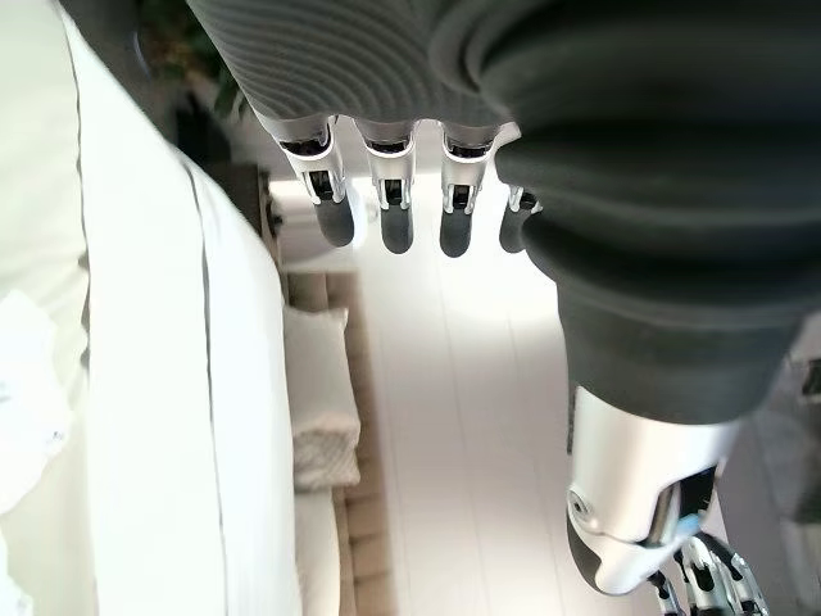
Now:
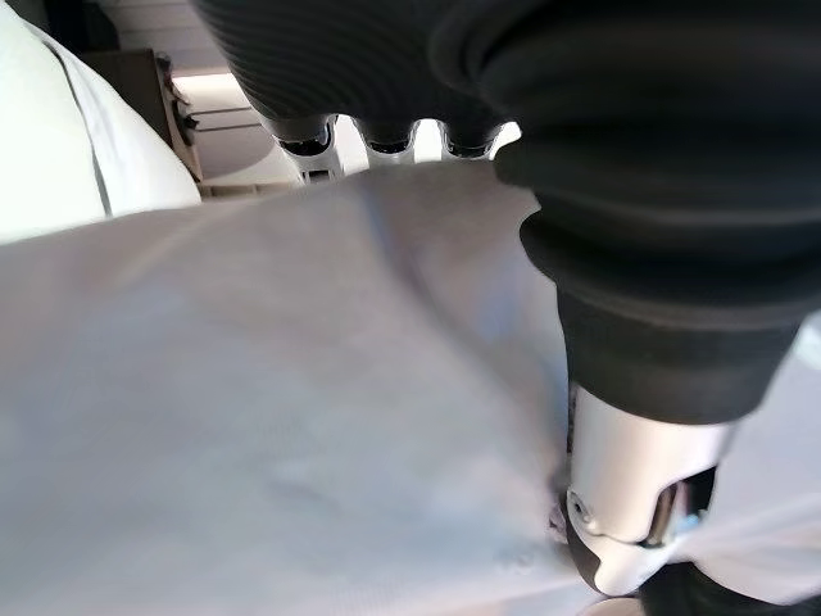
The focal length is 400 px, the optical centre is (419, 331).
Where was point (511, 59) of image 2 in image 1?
on the gripper
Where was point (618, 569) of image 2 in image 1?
on the gripper
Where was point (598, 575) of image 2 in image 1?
on the gripper
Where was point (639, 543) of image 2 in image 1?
on the gripper
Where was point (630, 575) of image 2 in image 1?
on the gripper
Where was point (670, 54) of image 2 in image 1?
on the gripper
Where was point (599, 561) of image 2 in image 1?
on the gripper
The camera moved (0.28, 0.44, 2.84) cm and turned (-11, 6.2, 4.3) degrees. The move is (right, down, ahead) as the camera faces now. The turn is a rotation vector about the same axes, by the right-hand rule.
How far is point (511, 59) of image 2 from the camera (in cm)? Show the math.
Match in image 1: it moves with the camera, so can't triangulate
Estimated depth ≈ 5.3 cm
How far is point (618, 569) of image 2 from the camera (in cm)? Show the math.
Match in image 1: it moves with the camera, so can't triangulate
Estimated depth ≈ 8.8 cm
